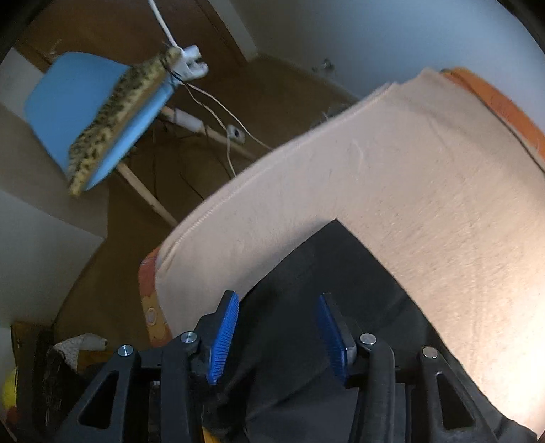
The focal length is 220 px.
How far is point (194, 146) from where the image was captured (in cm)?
91.5

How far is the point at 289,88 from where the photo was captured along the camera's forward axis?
83.3 cm

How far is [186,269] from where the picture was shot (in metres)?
0.219

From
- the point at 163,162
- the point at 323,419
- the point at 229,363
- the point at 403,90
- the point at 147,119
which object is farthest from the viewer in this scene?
the point at 163,162

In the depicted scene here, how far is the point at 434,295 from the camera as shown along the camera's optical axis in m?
0.125

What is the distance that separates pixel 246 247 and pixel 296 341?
9.5 centimetres

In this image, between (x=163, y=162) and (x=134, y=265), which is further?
(x=163, y=162)

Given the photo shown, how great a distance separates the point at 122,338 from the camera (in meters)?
0.716

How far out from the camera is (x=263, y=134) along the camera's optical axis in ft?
2.507

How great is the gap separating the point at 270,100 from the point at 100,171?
2.417 feet

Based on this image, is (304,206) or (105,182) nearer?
(304,206)

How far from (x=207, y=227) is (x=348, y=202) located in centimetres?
14.6

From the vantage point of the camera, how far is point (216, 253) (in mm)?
212

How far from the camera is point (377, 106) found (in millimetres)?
211

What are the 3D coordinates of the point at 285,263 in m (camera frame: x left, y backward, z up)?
(-0.011, -0.174, -0.034)

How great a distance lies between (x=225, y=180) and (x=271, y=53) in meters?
0.813

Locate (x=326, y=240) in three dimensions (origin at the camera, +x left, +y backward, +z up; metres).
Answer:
(-0.043, -0.169, -0.014)

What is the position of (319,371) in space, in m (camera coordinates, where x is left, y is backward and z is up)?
(-0.034, -0.129, -0.107)

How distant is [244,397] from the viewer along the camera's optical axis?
0.450 ft

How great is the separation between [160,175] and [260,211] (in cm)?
92.4

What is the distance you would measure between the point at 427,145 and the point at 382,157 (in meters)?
0.054

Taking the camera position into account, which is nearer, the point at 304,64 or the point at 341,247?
the point at 341,247

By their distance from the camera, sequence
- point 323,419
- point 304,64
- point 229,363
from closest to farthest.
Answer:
point 323,419 → point 229,363 → point 304,64
